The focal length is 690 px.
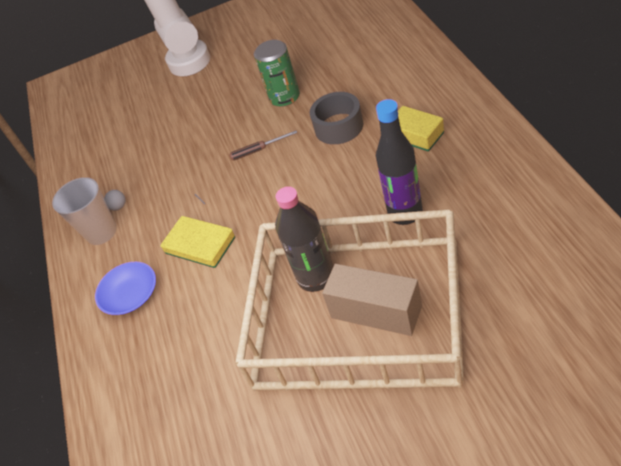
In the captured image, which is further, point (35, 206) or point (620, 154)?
point (35, 206)

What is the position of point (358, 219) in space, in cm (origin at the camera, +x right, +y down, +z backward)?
(7.5, -2.0, -106.1)

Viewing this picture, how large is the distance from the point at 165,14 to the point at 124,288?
2.028 feet

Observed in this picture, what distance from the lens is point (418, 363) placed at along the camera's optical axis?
89.4 cm

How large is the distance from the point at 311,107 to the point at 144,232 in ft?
1.286

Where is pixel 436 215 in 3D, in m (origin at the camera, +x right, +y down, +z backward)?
(0.190, -0.026, -1.035)

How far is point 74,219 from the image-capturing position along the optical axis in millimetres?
1197

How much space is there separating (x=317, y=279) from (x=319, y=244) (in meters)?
0.070

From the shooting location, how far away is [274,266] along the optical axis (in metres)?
1.129

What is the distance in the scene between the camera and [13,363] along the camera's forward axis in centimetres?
212.4

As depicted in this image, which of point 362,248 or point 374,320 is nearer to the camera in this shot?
point 374,320

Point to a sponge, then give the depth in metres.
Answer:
[421,127], 1.222 metres

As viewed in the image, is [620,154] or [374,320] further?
[620,154]

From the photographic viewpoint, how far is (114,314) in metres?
1.121

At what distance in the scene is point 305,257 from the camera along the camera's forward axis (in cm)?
102.2

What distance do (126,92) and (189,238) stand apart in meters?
0.536

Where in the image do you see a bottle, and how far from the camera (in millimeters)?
[397, 164], 1031 millimeters

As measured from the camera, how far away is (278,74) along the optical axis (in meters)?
1.338

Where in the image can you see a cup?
[89, 217]

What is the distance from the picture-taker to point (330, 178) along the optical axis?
1244 millimetres
